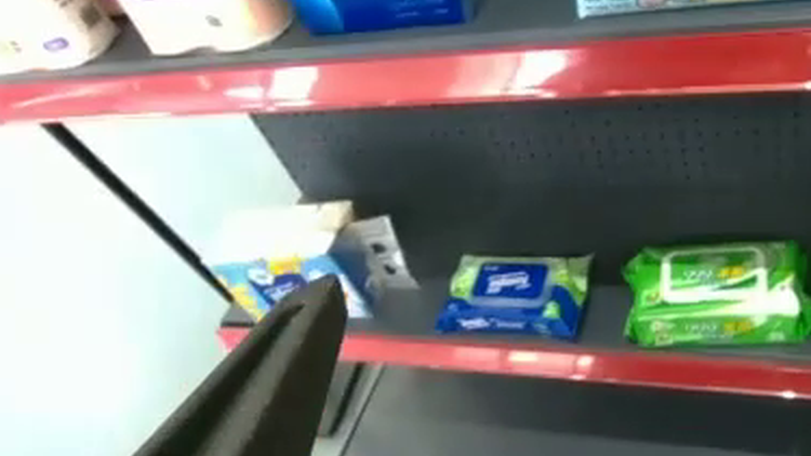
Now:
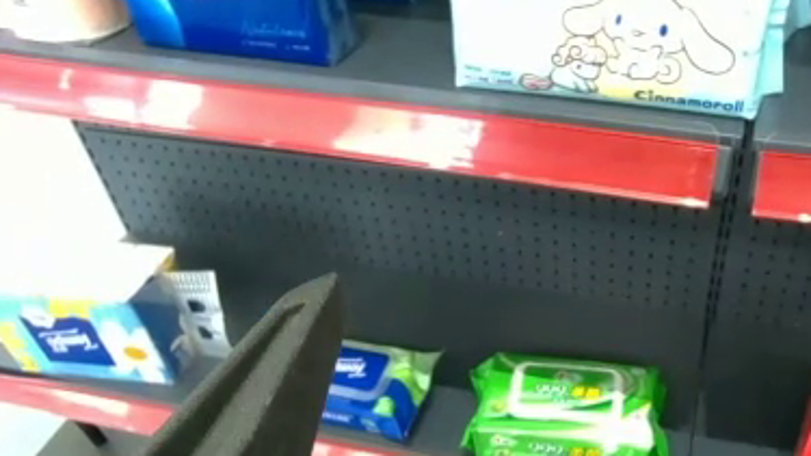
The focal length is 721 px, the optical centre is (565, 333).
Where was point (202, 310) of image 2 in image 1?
[383, 250]
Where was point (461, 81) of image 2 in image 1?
[583, 12]
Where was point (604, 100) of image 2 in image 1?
[716, 4]
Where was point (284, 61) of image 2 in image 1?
[428, 26]
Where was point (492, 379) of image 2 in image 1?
[642, 272]
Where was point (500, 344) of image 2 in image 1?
[647, 238]
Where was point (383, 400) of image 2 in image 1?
[550, 305]
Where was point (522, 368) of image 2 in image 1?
[668, 258]
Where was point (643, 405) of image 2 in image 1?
[786, 276]
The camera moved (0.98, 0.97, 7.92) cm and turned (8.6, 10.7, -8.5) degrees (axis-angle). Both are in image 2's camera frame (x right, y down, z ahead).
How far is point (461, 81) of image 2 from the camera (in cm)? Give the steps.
In image 1: (583, 12)
Lens distortion: small
Without the rotation = (583, 12) rotated by (-8.6, -10.7, 8.5) degrees = (488, 129)
Shift in y = 129 − 81 = 48 px
Pixels from centre = 129 − 333 = -204 px
Depth = (focal length × move down − pixels from centre × move ahead) ÷ shift = (721 × 0.97 − (-204) × 7.92) ÷ 48 = (699.37 − (-1615.68)) ÷ 48 = 2315.05 ÷ 48 = 48.2 cm
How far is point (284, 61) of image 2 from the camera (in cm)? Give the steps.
In image 1: (428, 26)
Lens distortion: small
Without the rotation = (428, 26) rotated by (-8.6, -10.7, 8.5) degrees = (333, 109)
Shift in x = 333 − 284 = 49 px
Pixels from centre = 333 − 565 = -232 px
Depth = (focal length × move right − pixels from centre × move ahead) ÷ shift = (721 × 0.98 − (-232) × 7.92) ÷ 49 = (706.58 − (-1837.44)) ÷ 49 = 2544.02 ÷ 49 = 51.9 cm
